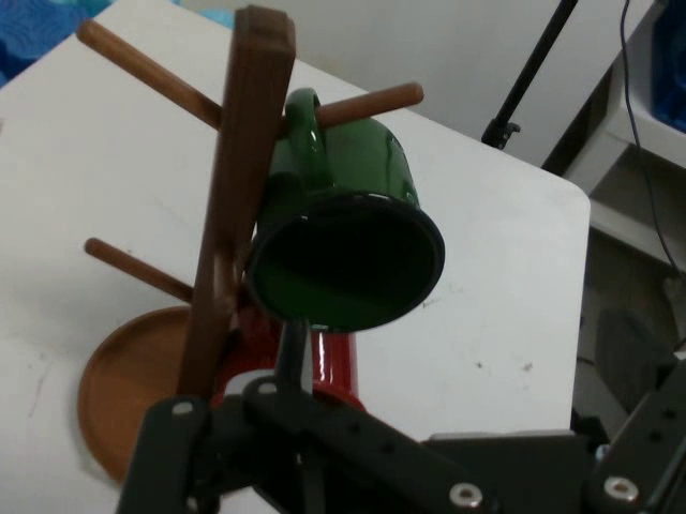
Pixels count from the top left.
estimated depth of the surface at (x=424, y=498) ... 94 mm.
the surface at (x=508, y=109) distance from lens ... 954 mm.
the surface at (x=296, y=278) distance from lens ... 324 mm.
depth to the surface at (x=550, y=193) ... 734 mm.
